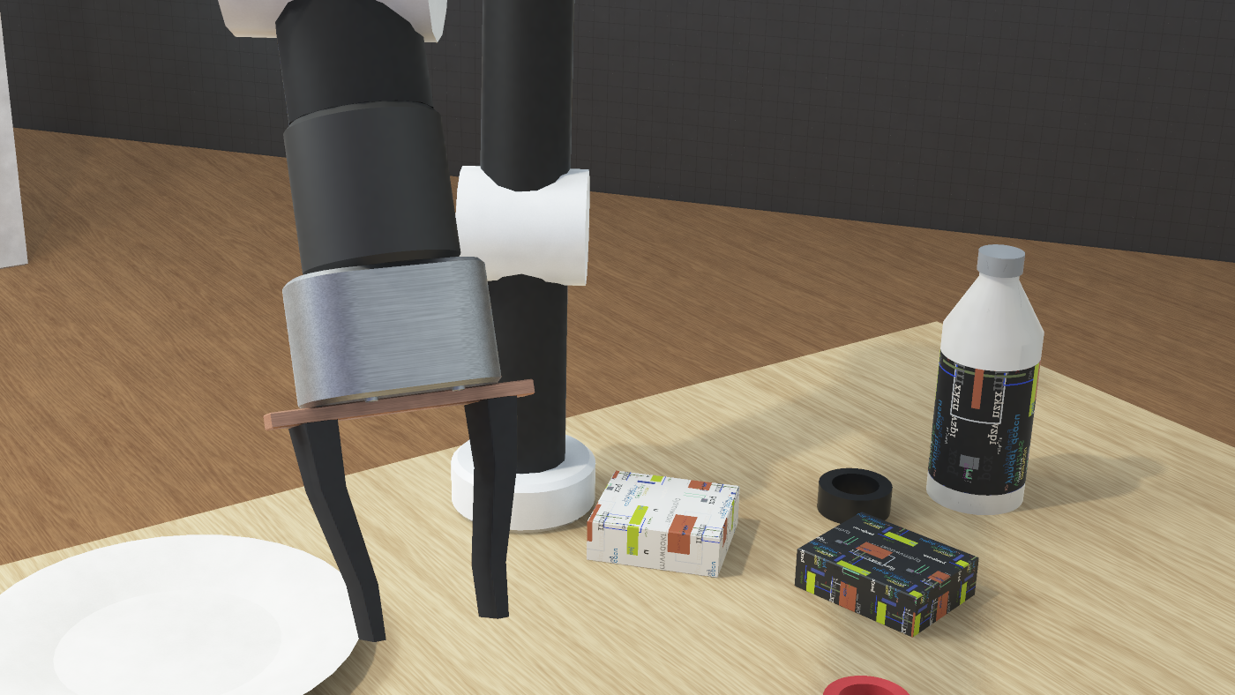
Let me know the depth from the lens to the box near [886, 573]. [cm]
101.4 centimeters

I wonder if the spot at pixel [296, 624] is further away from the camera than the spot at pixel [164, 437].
No

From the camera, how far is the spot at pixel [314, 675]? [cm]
91.9 centimeters

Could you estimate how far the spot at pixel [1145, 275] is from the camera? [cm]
361.3 centimeters

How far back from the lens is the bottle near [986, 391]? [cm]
111.4 centimeters

